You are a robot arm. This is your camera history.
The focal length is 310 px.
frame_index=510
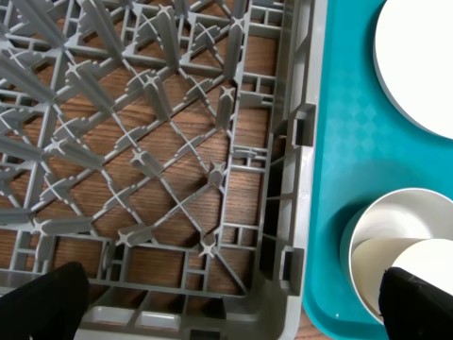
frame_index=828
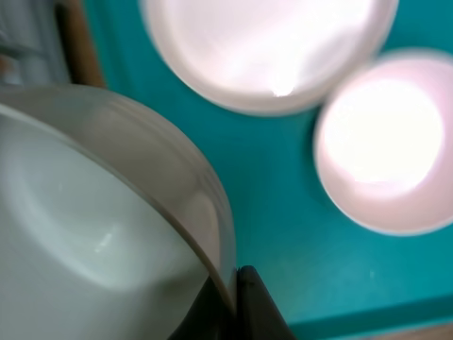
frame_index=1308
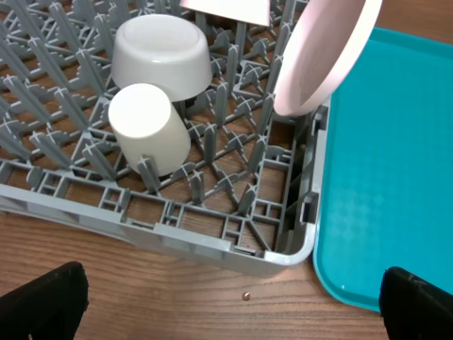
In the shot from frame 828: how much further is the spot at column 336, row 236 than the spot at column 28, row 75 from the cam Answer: 1.9 in more distance.
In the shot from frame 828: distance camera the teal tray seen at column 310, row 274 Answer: The depth is 10.5 in.
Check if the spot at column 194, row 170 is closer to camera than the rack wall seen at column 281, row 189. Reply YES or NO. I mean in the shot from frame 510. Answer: NO
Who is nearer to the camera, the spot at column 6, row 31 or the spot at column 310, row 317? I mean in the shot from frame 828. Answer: The spot at column 6, row 31 is closer.
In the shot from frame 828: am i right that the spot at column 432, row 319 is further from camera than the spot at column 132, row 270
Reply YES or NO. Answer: YES
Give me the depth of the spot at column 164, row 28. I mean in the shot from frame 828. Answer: 9.4 in or so.
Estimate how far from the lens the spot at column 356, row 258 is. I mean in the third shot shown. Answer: Approximately 14.0 in.
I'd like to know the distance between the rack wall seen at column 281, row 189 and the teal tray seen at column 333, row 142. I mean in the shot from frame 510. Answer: Approximately 4.3 in.
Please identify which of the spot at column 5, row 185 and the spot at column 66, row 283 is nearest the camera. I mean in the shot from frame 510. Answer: The spot at column 66, row 283 is closer to the camera.
